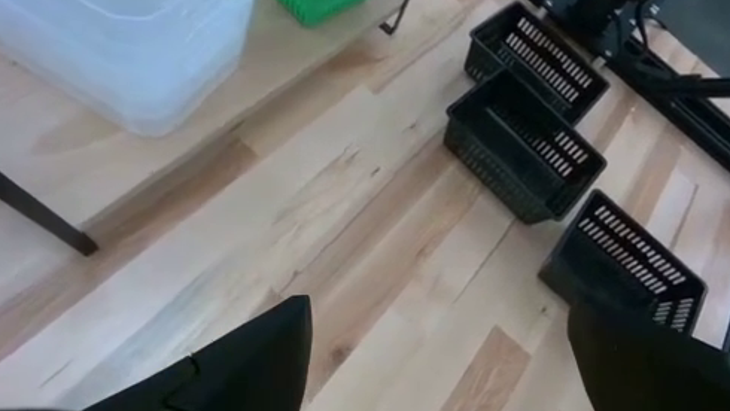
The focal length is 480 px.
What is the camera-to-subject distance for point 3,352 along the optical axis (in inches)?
12.96

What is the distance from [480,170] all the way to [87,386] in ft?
1.273

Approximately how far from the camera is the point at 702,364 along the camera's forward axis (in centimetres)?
6.6

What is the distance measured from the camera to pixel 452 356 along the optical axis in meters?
0.416

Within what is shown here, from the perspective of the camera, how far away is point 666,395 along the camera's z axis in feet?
0.225

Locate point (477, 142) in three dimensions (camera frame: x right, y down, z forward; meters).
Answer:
(0.113, -0.063, 0.480)

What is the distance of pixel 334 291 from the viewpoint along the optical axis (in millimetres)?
414

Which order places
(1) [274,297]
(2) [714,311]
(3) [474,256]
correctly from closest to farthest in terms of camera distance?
(1) [274,297]
(3) [474,256]
(2) [714,311]

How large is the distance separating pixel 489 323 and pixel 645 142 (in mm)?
382

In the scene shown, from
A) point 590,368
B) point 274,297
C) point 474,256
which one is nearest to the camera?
point 590,368

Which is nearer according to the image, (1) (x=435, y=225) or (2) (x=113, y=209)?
(2) (x=113, y=209)

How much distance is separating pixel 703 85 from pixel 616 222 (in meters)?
0.294

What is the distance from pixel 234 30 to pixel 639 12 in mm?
546

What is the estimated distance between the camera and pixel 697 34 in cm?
274.2

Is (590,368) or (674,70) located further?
(674,70)

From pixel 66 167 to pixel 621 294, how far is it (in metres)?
0.528

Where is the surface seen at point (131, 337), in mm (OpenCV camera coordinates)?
(-168, 96, 354)

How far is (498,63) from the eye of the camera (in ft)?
1.751

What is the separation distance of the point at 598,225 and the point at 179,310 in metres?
0.420

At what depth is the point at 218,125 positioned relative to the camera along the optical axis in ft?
1.320

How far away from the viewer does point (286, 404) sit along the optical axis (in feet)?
0.288

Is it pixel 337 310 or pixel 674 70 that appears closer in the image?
pixel 337 310

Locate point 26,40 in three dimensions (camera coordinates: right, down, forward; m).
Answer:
(-0.254, -0.123, 0.384)
